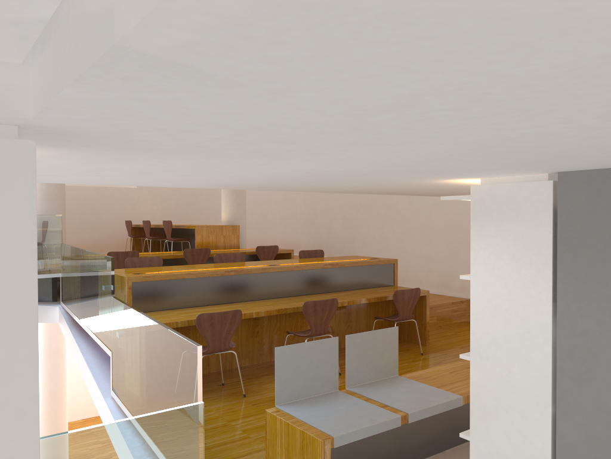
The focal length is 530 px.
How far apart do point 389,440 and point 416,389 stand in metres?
0.48

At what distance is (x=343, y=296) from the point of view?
17.7 feet

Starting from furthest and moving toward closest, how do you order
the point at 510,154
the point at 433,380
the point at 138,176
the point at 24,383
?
the point at 433,380
the point at 138,176
the point at 510,154
the point at 24,383

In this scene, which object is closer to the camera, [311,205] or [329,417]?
[329,417]

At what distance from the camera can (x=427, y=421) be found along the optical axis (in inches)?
145

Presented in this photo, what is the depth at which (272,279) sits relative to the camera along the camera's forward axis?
523 cm

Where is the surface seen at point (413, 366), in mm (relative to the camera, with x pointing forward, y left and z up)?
(4999, -1018, -1288)

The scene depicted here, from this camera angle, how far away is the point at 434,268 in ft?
25.0

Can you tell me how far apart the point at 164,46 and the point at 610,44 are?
0.42 metres

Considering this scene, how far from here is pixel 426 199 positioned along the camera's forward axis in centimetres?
770

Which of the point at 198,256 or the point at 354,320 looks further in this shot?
the point at 198,256

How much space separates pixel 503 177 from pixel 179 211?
10420 mm

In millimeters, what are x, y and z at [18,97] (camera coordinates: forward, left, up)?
(838, 454, 208)

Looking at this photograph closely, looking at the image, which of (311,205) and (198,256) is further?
(311,205)

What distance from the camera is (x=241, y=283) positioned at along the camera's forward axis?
5.03 meters

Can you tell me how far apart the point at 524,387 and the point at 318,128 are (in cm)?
150

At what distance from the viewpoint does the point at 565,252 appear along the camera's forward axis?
5.99 feet

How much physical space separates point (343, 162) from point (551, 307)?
3.17 feet

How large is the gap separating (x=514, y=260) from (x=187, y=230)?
28.8 ft

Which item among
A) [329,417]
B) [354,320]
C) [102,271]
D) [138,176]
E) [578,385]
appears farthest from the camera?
[354,320]

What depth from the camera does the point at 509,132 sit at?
1.00 m

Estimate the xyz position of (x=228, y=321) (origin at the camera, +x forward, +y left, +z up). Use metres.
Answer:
(4.05, 0.59, -0.71)

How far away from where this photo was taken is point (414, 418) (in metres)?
2.88
